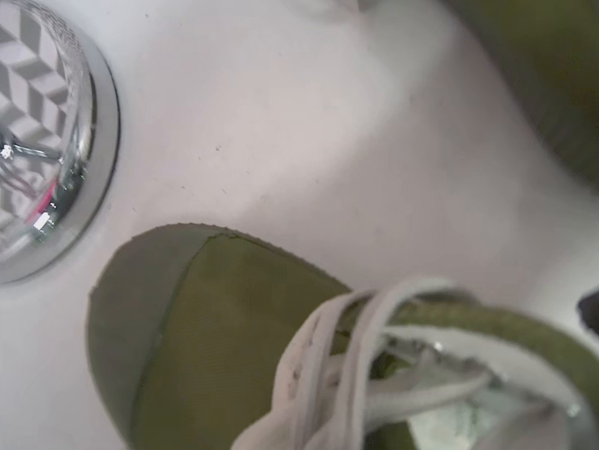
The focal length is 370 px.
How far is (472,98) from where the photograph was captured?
0.169m

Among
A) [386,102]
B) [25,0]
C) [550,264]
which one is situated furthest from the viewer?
[25,0]

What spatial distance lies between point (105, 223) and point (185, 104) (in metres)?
0.071

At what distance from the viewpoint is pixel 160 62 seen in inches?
7.98

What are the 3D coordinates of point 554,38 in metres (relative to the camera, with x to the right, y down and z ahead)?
(0.082, -0.056, 0.133)

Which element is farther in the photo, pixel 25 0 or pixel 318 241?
pixel 25 0

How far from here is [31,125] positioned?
0.614 feet

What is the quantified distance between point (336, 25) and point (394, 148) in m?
0.064

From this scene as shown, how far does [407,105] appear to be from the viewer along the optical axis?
0.173m

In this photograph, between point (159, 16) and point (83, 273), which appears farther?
point (159, 16)

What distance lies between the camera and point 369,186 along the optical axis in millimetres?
169

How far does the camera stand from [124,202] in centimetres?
19.0

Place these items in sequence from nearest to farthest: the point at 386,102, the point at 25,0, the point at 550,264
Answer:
the point at 550,264 < the point at 386,102 < the point at 25,0

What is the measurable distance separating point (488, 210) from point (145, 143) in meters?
0.164

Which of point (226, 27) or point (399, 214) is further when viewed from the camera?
point (226, 27)

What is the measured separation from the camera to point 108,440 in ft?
0.546

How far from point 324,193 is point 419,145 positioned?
0.044 metres

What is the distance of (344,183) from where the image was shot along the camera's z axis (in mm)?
171

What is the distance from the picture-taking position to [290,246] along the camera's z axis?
0.557ft

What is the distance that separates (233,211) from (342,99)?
0.229ft

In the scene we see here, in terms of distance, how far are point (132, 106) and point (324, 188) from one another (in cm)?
11.4

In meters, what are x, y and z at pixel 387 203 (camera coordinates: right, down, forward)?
(0.038, -0.008, 0.166)

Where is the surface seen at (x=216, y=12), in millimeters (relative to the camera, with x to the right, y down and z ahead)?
(-44, -102, 202)
